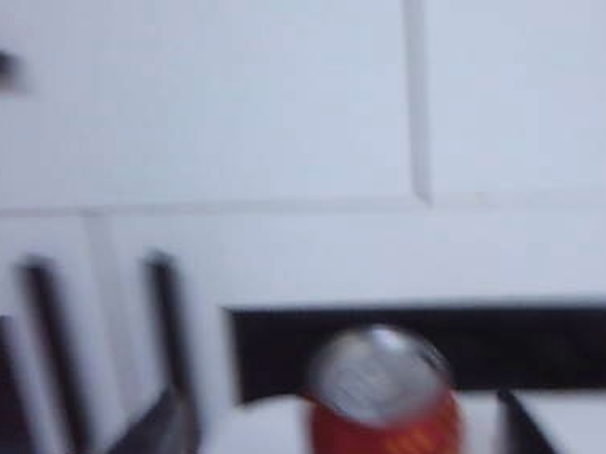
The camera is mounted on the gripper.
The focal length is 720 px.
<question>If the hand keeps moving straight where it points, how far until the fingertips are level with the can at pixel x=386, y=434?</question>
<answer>4.3 inches</answer>
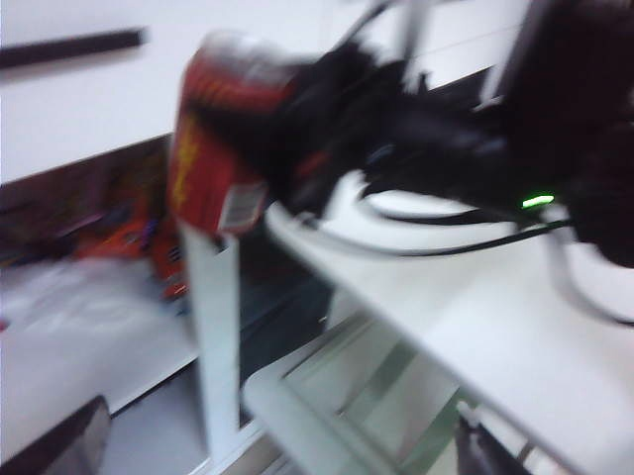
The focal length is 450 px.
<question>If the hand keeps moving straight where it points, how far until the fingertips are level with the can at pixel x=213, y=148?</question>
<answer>6.5 inches</answer>
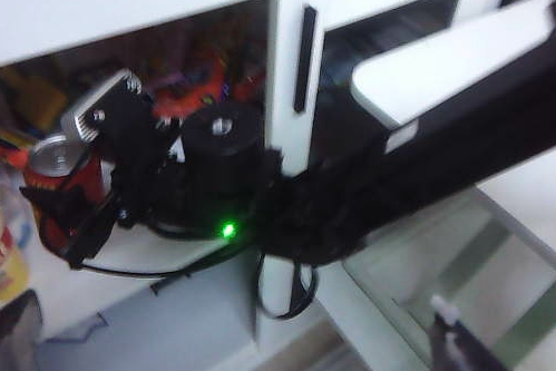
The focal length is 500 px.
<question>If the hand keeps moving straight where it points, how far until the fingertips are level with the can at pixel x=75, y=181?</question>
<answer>11.1 inches</answer>
